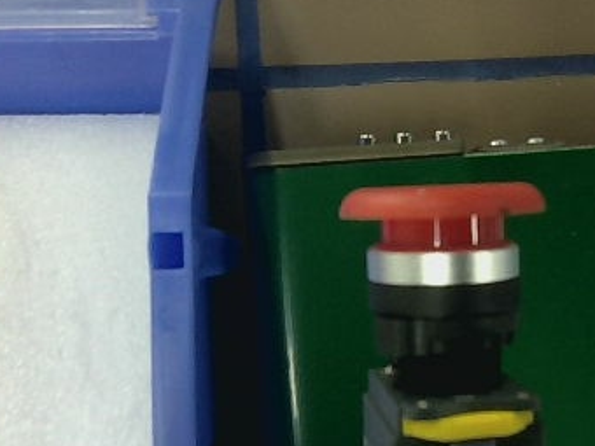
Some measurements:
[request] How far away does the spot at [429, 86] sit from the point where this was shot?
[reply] 35.8 cm
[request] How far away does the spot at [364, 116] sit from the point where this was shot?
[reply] 35.8 cm
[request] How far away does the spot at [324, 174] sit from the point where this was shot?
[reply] 28.7 cm
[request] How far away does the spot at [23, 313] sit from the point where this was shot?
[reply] 32.4 cm
